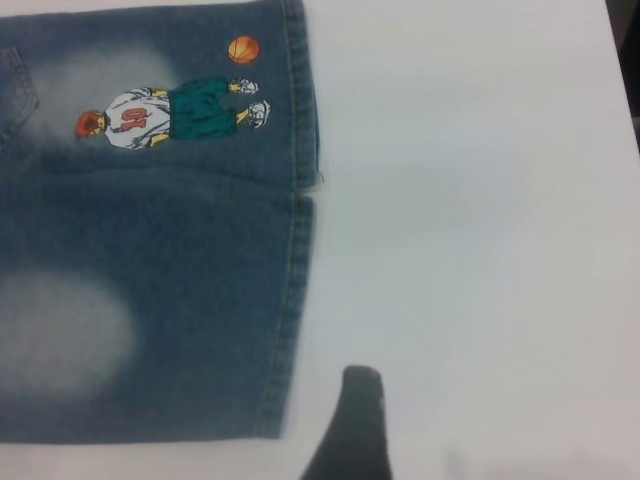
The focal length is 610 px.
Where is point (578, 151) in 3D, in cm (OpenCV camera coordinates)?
(19.9, -7.1, 46.3)

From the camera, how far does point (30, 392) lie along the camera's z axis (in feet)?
1.494

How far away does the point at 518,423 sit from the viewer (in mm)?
405

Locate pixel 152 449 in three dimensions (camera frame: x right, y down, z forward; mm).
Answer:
(-113, 143, 429)

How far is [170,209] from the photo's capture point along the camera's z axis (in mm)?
473

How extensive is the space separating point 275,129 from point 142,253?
145mm

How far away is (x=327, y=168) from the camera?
48.3 cm

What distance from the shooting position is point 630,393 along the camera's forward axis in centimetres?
40.3

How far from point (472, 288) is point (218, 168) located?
218mm

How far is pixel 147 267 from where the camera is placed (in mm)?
466

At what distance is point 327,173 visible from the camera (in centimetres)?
48.1

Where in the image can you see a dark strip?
(628, 70)

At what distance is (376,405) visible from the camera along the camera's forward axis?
417 mm

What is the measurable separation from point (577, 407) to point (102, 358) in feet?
1.094

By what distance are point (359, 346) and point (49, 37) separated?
39.9 centimetres
